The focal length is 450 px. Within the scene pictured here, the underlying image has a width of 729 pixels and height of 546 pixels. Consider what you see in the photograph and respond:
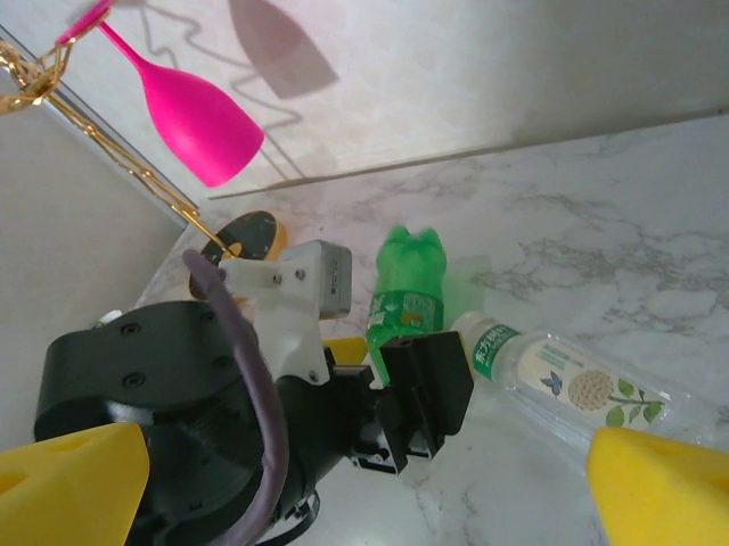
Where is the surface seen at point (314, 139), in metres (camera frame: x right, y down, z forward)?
(-0.064, -0.178, 0.581)

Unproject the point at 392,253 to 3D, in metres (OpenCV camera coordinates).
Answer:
(0.024, -0.020, 0.386)

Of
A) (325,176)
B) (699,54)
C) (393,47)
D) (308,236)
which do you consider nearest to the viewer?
(699,54)

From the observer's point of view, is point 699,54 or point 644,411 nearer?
point 644,411

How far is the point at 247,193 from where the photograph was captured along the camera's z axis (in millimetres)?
732

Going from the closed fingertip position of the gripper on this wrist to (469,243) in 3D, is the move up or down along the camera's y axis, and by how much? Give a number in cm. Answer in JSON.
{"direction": "up", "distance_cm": 6.7}

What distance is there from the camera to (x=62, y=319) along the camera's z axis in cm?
68.6

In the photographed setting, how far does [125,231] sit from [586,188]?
71.7 cm

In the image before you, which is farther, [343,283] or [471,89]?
[471,89]

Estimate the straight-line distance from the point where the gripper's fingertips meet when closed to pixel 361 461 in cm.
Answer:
16.5

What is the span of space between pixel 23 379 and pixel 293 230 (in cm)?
45.4

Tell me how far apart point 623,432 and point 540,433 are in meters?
0.235

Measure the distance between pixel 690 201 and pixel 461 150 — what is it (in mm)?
239

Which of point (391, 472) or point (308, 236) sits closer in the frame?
point (391, 472)

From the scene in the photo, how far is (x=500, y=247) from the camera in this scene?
0.406 meters

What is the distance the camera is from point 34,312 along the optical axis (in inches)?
25.86

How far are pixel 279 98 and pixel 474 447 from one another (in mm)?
441

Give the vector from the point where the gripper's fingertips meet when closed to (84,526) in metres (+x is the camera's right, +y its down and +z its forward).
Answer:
(-0.048, 0.006, -0.018)

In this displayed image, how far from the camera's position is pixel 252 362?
0.468ft

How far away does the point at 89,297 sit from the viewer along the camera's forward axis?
2.363 feet

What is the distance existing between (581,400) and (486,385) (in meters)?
0.103

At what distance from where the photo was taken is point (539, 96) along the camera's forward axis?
1.396 feet

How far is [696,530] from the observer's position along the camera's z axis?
65 millimetres

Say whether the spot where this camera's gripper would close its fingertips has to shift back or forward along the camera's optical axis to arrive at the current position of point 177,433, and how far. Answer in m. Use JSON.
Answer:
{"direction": "forward", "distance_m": 0.043}

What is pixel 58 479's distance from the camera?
6.9cm

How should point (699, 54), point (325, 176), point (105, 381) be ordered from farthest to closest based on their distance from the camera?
point (325, 176) > point (699, 54) > point (105, 381)

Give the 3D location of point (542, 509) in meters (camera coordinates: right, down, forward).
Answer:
(0.109, 0.143, 0.272)
